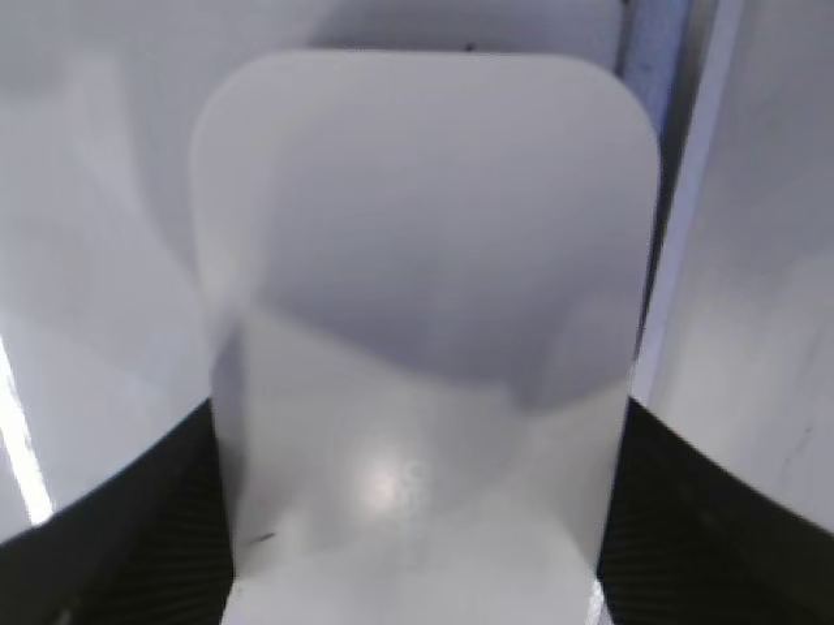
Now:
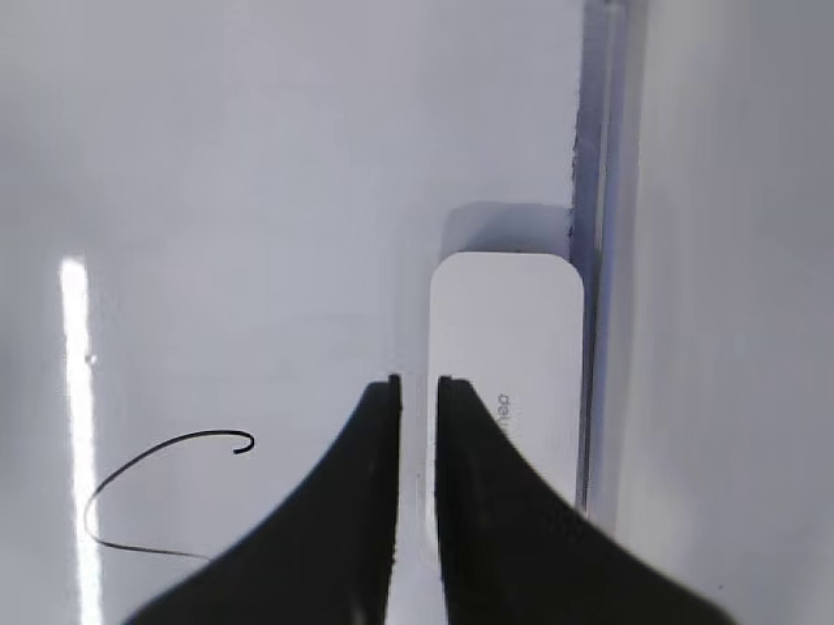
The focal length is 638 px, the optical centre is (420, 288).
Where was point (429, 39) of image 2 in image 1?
out of view
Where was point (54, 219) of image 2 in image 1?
out of view
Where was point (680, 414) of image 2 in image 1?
[768, 383]
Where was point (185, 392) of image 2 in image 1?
out of view
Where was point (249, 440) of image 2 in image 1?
out of view
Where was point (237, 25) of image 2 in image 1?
out of view
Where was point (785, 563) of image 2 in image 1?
out of view
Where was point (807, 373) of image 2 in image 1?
out of view
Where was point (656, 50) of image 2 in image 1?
out of view
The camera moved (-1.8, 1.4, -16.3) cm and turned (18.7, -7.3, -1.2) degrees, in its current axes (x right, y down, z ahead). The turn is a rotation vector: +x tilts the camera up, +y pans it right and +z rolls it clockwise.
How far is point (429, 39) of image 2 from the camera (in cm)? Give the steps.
Same point in image 1: out of view, so can't triangulate
Estimated depth ≈ 26.3 cm
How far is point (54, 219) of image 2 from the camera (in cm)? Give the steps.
Same point in image 1: out of view, so can't triangulate
Estimated depth ≈ 28.9 cm
